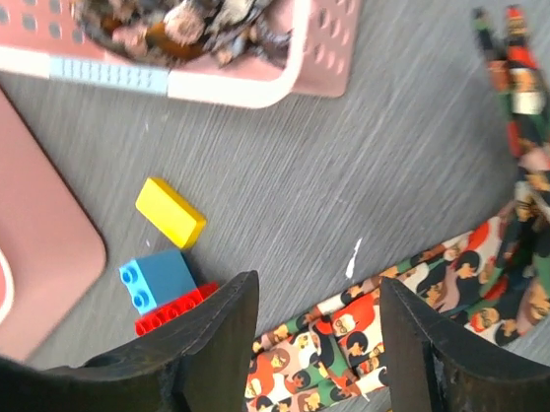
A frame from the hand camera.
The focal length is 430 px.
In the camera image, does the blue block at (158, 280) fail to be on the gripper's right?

yes

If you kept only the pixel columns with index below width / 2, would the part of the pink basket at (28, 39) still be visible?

yes

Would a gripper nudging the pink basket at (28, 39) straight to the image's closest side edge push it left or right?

left

